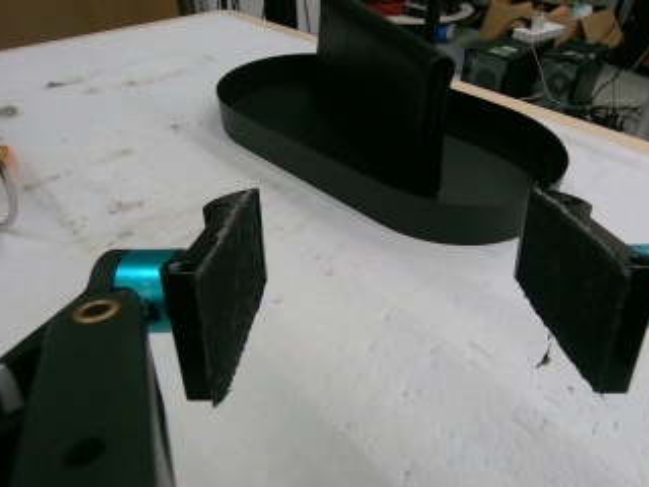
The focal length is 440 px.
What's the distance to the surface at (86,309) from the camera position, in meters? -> 0.073
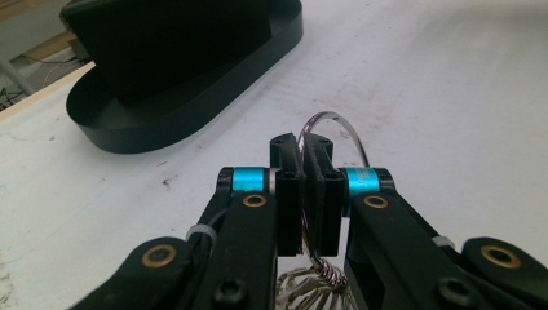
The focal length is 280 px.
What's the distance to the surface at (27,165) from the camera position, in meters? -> 0.257
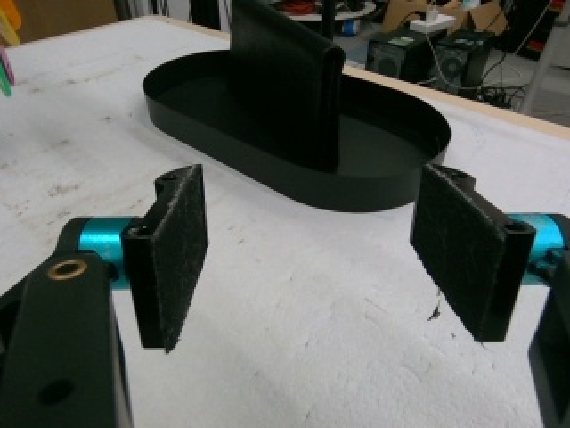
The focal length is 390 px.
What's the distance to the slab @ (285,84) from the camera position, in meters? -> 0.300
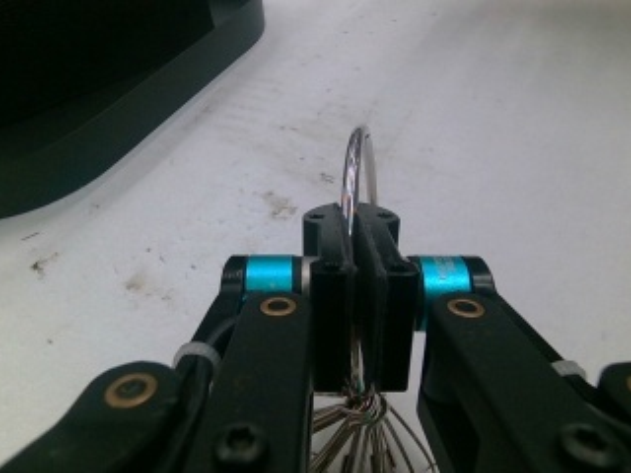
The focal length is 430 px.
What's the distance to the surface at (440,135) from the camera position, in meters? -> 0.245
